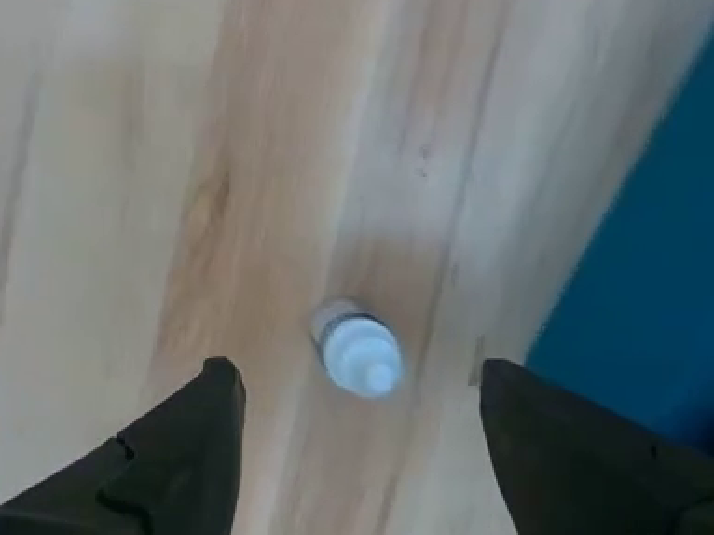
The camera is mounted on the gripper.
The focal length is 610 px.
Work out how far point (450, 243) is from the tiny bottle at pixel (357, 351).
=> approximately 5.7 cm
Could you estimate how far the tiny bottle at pixel (357, 351) is from the camera?
=> approximately 13.6 cm
If I drew a straight line from point (457, 204) to point (688, 118), how long would it be?
=> approximately 6.4 cm
What depth does the camera see point (688, 118) at?
=> approximately 16.9 cm
